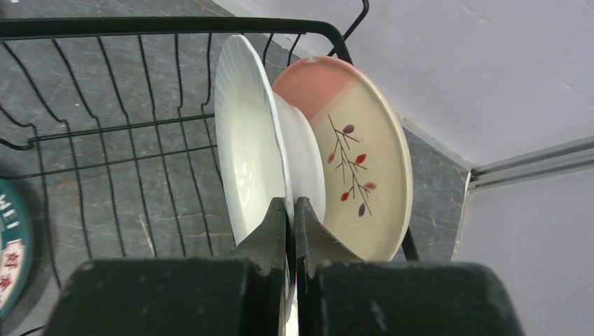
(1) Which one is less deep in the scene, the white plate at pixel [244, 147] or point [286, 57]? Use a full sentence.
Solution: Between the white plate at pixel [244, 147] and point [286, 57], the one more in the foreground is the white plate at pixel [244, 147].
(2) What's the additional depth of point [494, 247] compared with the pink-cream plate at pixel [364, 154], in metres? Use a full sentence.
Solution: The extra depth of point [494, 247] over the pink-cream plate at pixel [364, 154] is 0.196 m.
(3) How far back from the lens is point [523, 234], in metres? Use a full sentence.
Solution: The range from the camera to point [523, 234] is 0.414 m.
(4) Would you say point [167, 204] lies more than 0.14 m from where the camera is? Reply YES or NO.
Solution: YES
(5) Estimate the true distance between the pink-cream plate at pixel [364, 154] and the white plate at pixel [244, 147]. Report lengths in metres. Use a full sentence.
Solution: Measured in 3D, the distance from the pink-cream plate at pixel [364, 154] to the white plate at pixel [244, 147] is 0.096 m.
